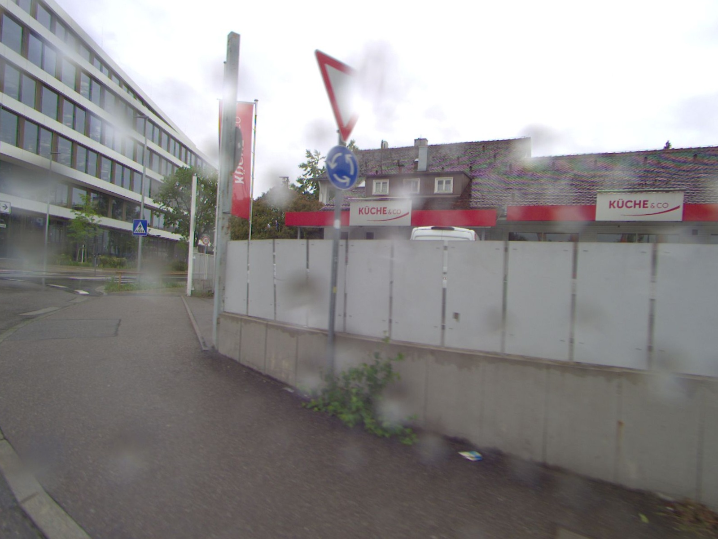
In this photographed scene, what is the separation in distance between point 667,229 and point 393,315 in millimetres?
18797

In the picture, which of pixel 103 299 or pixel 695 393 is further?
pixel 103 299

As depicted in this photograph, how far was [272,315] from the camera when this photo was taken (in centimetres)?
511

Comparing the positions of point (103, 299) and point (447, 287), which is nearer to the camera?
point (447, 287)

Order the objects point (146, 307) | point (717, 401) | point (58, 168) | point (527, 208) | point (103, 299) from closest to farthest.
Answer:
point (717, 401), point (146, 307), point (103, 299), point (527, 208), point (58, 168)

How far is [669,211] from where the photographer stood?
1626cm

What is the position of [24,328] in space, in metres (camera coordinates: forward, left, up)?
(7.09, 5.35, -0.90)

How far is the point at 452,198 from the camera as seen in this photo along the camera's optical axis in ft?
71.3

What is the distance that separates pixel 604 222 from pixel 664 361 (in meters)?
17.2

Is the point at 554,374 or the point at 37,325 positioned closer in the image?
the point at 554,374

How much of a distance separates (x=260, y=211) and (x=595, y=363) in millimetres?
22038

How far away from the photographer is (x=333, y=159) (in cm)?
428

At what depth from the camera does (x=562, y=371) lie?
11.2 ft

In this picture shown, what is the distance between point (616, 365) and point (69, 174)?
59796 mm

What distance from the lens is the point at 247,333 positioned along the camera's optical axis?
17.2 feet

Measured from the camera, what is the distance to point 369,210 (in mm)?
18960

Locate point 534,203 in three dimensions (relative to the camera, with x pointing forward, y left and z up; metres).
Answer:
(19.53, -7.72, 2.79)

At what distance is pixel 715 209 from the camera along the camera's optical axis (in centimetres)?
1574

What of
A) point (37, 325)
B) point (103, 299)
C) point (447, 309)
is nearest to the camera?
point (447, 309)

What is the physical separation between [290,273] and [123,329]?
4004mm

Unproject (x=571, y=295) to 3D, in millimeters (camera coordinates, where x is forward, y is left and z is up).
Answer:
(3450, -1668, -193)

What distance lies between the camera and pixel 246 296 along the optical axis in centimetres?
544

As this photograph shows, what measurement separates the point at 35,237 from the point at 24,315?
675 inches
